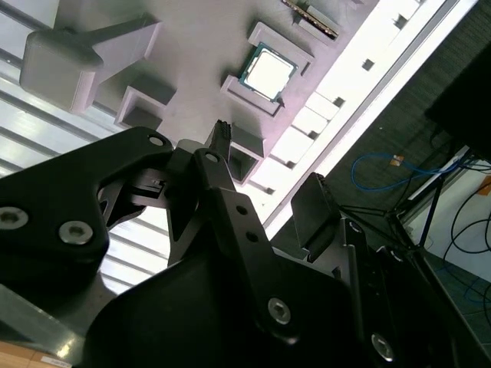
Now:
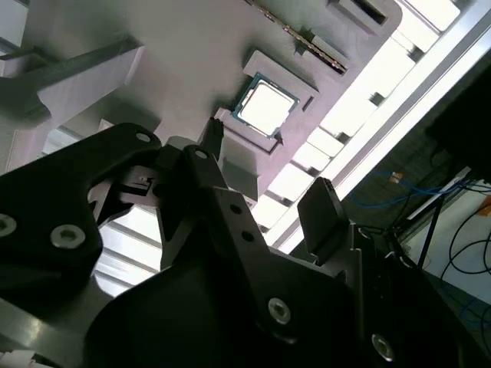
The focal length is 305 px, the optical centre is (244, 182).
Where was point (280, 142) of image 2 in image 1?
[282, 106]
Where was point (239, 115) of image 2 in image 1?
[246, 81]
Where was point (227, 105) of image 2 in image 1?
[235, 73]
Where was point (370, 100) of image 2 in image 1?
[362, 66]
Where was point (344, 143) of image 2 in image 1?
[339, 107]
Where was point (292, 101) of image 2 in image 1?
[292, 67]
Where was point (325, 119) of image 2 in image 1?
[321, 84]
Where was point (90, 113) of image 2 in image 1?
[116, 81]
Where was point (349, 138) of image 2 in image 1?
[343, 102]
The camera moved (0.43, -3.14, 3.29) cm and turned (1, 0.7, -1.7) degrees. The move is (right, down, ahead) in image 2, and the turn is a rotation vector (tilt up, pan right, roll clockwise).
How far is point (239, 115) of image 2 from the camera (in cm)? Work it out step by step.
Match in image 1: (246, 81)
Lens distortion: small
Corrected for the turn = (246, 81) rotated by (-1, -0.7, 1.7) degrees = (245, 87)
Parallax in y = 87 - 115 = -28 px
Pixels from centre = 87 - 182 = -95 px
Depth = (focal length × move down - pixels from centre × move ahead) / parallax = (305 × (-3.14) - (-95) × 3.29) / (-28) = (-957.7 - (-312.55)) / (-28) = -645.15 / (-28) = 23.0 cm
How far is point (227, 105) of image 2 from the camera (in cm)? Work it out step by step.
Match in image 1: (235, 73)
Lens distortion: small
Corrected for the turn = (235, 73) rotated by (-1, -0.7, 1.7) degrees = (234, 79)
Parallax in y = 79 - 105 = -26 px
Pixels from centre = 79 - 182 = -103 px
Depth = (focal length × move down - pixels from centre × move ahead) / parallax = (305 × (-3.14) - (-103) × 3.29) / (-26) = (-957.7 - (-338.87)) / (-26) = -618.83 / (-26) = 23.8 cm
